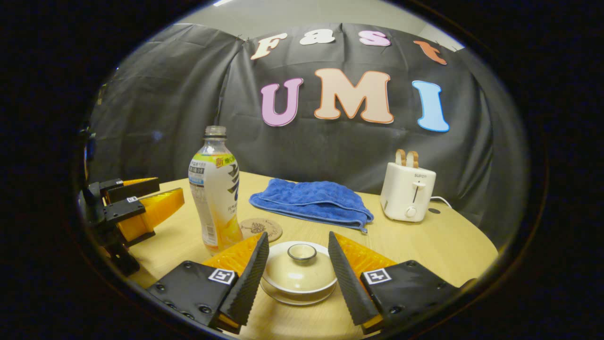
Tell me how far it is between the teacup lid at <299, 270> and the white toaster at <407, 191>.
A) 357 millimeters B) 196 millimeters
A
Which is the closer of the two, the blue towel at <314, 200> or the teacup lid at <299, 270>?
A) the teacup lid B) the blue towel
A
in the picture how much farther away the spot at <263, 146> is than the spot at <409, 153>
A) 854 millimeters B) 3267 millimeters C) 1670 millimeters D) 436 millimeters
D
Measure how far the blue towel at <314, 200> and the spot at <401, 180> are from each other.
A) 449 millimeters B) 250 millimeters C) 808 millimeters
B
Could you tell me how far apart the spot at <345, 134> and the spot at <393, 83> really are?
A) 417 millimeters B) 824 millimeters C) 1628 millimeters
A
